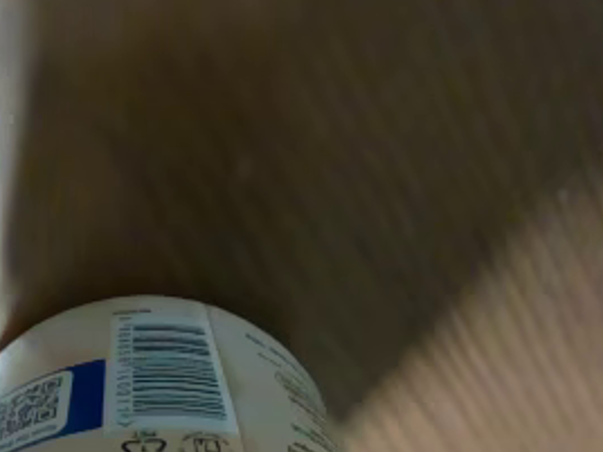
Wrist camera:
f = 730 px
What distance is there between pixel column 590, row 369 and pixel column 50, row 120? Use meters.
0.121 meters.
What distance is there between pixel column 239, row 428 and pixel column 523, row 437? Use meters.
0.103 meters.
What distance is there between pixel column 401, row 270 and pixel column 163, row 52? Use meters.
0.059 meters.
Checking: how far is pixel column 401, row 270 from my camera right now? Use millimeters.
135 millimeters.
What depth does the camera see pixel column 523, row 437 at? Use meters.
0.167 meters.
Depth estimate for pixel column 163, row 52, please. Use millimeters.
104 millimeters.
